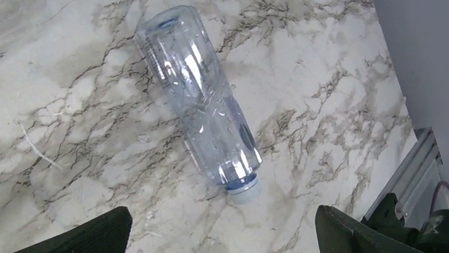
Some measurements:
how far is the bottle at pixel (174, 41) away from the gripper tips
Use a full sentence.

The distance from the fingertips to the bottle at pixel (174, 41) is 0.174 m.

